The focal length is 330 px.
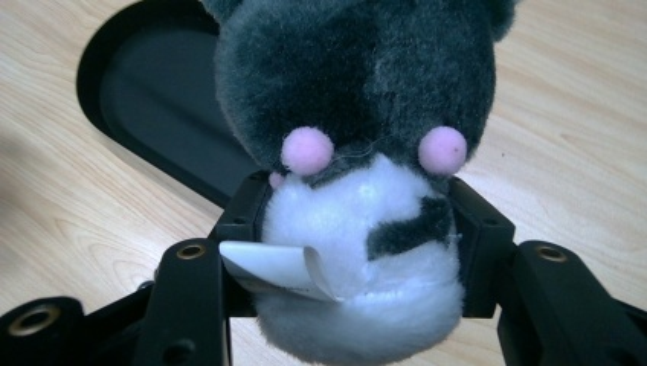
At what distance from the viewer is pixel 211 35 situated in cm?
33.3

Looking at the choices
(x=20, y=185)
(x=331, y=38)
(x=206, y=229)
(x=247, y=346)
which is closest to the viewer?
(x=331, y=38)

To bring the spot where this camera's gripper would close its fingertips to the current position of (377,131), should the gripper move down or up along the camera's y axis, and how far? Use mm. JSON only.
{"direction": "up", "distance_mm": 17}

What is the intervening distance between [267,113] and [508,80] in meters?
0.297

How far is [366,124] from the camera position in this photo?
0.221ft

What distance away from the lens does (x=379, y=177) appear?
0.066m

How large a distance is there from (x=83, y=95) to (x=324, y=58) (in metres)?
0.338

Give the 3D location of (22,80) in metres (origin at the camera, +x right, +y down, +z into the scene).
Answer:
(-0.317, -0.108, 0.347)

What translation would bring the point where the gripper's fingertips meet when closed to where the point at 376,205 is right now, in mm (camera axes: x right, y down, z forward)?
(1, -2, -48)

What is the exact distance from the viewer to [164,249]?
11.28 inches

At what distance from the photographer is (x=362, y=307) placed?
0.062 m

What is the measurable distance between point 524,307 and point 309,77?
61mm

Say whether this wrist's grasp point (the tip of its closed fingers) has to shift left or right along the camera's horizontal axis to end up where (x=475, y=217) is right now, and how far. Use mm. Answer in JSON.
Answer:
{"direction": "right", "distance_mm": 26}

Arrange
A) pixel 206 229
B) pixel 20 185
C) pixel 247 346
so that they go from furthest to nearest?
pixel 20 185
pixel 206 229
pixel 247 346

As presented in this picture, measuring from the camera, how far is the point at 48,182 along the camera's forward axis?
0.314 metres

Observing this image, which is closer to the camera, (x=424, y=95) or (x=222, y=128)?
(x=424, y=95)

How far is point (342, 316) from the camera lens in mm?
62

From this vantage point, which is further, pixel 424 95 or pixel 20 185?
pixel 20 185

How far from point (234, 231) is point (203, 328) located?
0.027 meters

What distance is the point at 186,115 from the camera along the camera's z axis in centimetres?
31.4

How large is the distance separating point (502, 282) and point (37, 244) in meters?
0.377

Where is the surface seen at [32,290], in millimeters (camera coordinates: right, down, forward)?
(-254, 95, 289)

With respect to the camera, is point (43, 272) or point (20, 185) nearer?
point (43, 272)

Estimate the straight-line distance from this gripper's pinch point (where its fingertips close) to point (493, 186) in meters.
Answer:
0.206

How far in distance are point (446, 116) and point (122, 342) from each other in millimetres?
75

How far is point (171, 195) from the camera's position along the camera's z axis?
11.74 inches

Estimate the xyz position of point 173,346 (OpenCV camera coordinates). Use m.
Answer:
(-0.021, 0.023, 0.047)
